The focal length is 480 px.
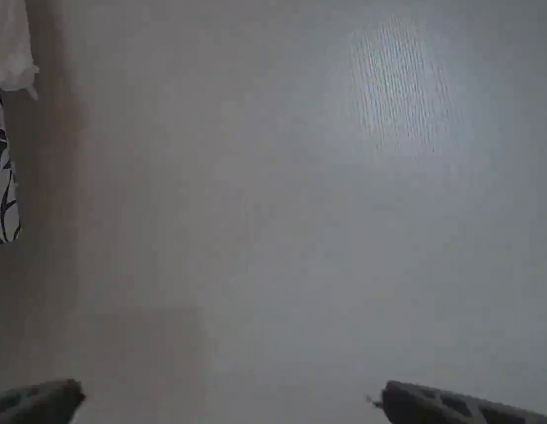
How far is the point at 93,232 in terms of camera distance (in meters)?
0.581

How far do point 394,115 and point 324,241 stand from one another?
0.144 meters

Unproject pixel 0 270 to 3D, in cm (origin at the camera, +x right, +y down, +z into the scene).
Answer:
(-37.8, 7.7, 62.4)

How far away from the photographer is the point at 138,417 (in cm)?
54.3

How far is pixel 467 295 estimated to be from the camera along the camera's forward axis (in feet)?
1.482

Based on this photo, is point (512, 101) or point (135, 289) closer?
point (512, 101)

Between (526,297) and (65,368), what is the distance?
535mm

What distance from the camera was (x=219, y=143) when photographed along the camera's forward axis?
541mm

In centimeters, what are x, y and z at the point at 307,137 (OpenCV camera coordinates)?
(3.7, -7.9, 51.2)

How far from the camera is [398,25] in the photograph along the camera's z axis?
0.494m

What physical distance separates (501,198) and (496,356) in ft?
0.483

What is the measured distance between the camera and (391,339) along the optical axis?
46.8 centimetres

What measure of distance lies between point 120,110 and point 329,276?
0.324m

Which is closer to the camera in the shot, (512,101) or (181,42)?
(512,101)

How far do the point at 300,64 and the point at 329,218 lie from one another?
0.167 m

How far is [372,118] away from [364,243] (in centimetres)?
12.6

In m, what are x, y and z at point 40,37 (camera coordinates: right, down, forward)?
(-0.318, -0.244, 0.633)

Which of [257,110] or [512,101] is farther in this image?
[257,110]

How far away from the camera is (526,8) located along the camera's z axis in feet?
1.502

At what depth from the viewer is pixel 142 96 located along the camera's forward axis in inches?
22.69

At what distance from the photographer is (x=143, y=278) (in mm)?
556
